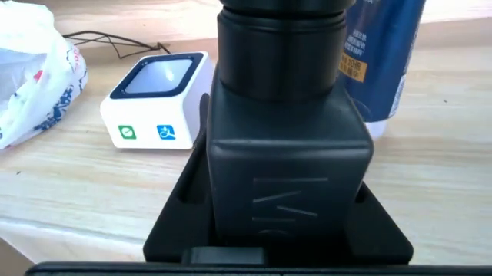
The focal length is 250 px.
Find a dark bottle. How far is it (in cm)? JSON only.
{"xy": [289, 142], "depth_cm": 5.6}
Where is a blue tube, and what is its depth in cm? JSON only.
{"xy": [383, 20], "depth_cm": 16.6}
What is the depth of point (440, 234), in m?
0.16
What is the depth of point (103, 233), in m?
0.20
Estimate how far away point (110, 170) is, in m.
0.26
